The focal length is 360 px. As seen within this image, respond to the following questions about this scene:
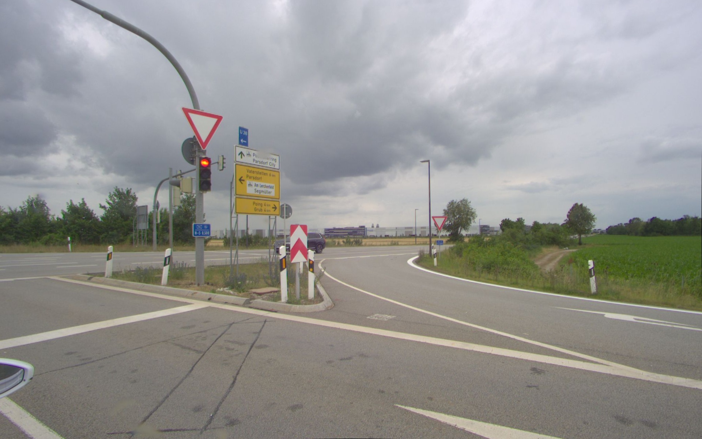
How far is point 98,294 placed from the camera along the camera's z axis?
336 inches

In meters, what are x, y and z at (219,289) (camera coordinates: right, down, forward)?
(-3.14, 1.45, 8.56)

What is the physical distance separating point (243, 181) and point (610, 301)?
457 inches

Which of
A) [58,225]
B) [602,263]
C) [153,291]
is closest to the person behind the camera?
[153,291]

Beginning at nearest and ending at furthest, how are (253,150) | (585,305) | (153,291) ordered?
(585,305)
(153,291)
(253,150)

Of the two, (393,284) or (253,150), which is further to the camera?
(253,150)

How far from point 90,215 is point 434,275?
133 feet

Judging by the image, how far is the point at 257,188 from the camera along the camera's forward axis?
1304 centimetres

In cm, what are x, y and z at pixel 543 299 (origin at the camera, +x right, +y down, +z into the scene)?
(496, 181, 930)

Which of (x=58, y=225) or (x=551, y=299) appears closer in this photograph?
(x=551, y=299)

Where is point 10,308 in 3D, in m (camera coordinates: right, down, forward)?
(-6.49, 1.51, 6.83)

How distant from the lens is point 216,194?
40.1 ft

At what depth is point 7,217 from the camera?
36.9 m

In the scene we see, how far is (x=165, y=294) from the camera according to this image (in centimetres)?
846

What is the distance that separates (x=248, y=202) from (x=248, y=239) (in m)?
26.3

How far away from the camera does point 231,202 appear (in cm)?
1254

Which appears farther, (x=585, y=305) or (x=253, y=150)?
(x=253, y=150)

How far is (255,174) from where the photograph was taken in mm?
12960

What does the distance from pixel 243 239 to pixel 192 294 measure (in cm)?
3701

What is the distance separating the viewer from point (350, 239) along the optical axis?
61.4 meters

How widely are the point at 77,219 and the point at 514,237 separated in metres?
53.1

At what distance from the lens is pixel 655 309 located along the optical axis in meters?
8.06

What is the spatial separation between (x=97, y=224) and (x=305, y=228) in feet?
136
